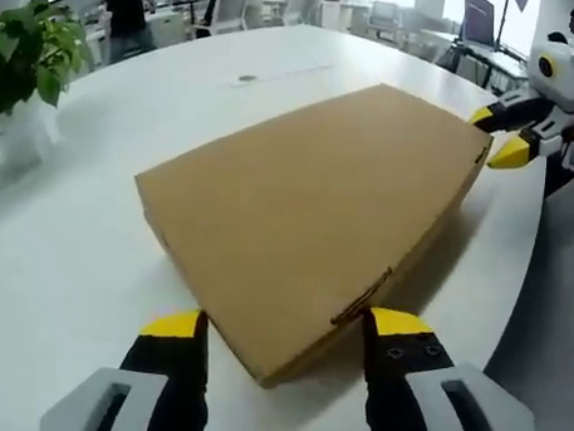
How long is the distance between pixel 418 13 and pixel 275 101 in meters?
4.80

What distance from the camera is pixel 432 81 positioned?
0.60 m

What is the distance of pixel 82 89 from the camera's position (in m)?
0.56

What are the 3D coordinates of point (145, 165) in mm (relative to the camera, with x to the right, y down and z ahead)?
(-191, -64, 316)

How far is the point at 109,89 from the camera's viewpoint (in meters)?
0.52

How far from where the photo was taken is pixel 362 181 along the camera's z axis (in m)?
0.16

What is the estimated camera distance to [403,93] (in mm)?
255

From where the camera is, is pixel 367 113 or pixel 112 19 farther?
pixel 112 19

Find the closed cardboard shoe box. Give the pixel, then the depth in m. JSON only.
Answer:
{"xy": [309, 210], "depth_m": 0.142}

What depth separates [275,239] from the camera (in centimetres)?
12.8

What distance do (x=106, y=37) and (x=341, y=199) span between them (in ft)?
9.84

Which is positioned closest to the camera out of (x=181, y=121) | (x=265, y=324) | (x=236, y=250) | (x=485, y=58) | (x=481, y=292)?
(x=265, y=324)

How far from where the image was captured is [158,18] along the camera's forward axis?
79.13 inches

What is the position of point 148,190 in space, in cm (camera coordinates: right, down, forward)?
(-8.9, -1.5, 15.5)

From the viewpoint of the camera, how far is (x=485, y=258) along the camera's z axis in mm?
231

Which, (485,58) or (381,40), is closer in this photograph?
(485,58)

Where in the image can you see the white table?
[39, 260]

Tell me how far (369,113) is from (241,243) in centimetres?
17.3

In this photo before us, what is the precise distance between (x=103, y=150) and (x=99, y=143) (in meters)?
0.03
